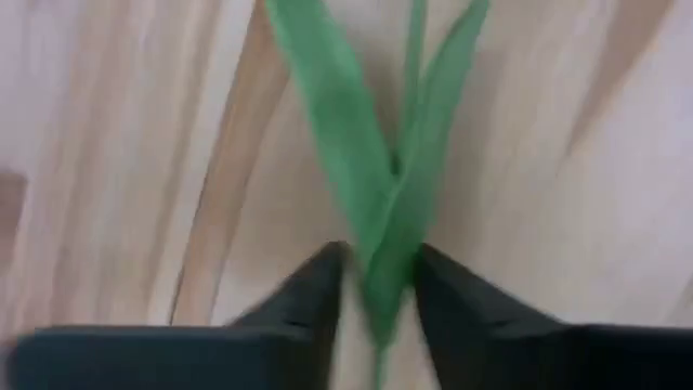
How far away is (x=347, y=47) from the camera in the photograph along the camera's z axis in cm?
8.9

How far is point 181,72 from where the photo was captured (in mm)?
88

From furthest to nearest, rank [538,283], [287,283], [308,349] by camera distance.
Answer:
[538,283] → [287,283] → [308,349]

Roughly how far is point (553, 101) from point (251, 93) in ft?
0.294

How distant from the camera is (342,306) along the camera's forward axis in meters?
0.107

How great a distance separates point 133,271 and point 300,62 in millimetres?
75

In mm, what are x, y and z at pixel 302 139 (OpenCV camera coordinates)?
(-13, -16, 95)

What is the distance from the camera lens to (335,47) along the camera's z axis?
88 millimetres

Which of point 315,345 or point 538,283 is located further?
point 538,283

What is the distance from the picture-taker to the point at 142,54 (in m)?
0.089

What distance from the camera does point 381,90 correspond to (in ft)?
0.310

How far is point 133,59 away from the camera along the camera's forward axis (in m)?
0.089

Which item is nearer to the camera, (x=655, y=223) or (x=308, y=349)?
(x=308, y=349)

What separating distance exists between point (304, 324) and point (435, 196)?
60 mm

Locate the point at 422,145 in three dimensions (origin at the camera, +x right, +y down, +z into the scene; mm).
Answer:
(21, -14, 98)

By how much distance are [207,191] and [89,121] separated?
35 millimetres

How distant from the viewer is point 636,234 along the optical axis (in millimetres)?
122

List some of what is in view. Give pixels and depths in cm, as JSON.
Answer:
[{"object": "green leaves", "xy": [386, 275], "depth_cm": 10.4}]
